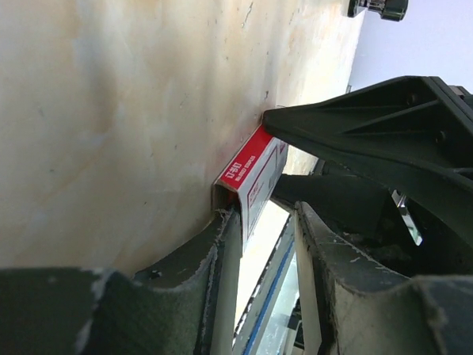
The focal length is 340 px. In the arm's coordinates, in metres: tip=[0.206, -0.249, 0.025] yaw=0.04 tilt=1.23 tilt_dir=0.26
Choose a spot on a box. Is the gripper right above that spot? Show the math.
Box: pixel (246, 181)
Where the gripper would land: (228, 198)
Gap right in the picture ≈ -0.003 m
Gap up in the picture ≈ 0.016 m
Picture right, in the arm's axes = (cos(yaw), sin(yaw)) = (cos(0.04), sin(0.04)) = (0.999, 0.040)
Picture up, in the arm's axes = (-sin(yaw), cos(yaw)) = (-0.040, 0.999)
Move = gap right * picture right + gap up * picture up = -0.003 * (0.999, 0.040) + 0.016 * (-0.040, 0.999) = (-0.004, 0.016) m
Goal = tip + move = (0.206, -0.249) + (-0.004, 0.016) = (0.202, -0.233) m
Distance to move = sqrt((-0.004)^2 + 0.016^2) = 0.016 m
Lined up (within 0.02 m)? 0.016 < 0.02, so yes
